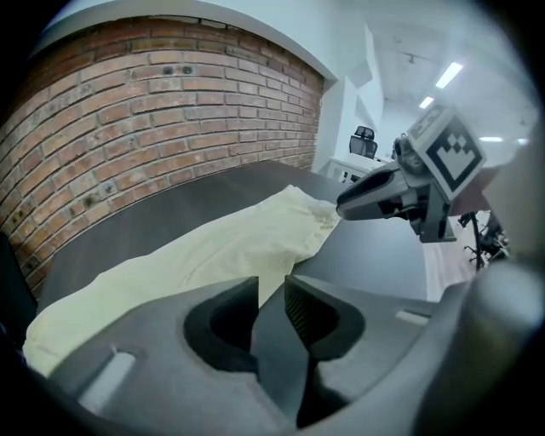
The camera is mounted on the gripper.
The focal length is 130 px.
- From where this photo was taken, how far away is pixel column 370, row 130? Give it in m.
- 1.613 m
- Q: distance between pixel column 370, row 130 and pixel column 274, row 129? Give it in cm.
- 205.4 cm
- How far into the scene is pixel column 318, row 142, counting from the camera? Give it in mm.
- 1082 mm
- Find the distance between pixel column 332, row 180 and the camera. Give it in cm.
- 54.7 cm
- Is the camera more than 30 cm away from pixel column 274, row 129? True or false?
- true
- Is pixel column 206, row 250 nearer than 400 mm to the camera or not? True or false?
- true
